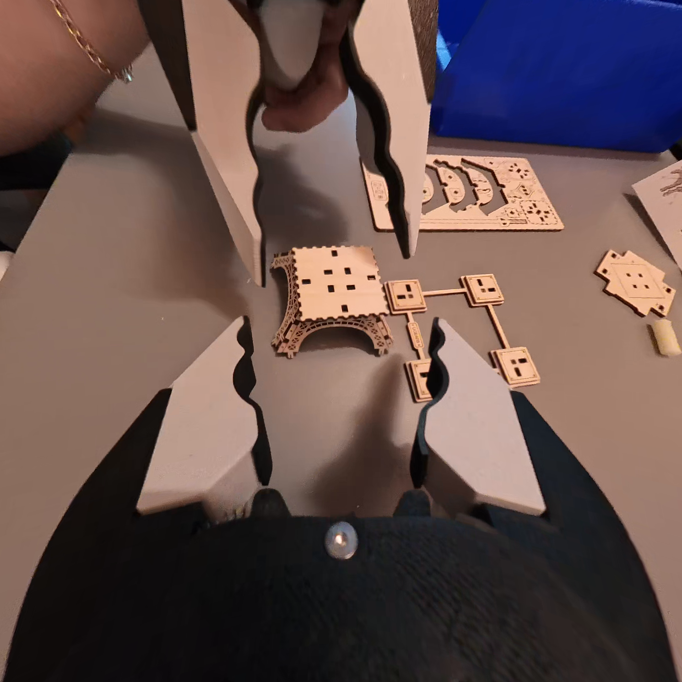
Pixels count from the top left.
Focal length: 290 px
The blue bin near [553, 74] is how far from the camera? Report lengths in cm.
23.3 cm.

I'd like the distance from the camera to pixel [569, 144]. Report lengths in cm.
29.7 cm.

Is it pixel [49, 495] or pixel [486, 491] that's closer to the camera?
Pixel [486, 491].

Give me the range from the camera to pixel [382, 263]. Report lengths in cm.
20.8 cm.

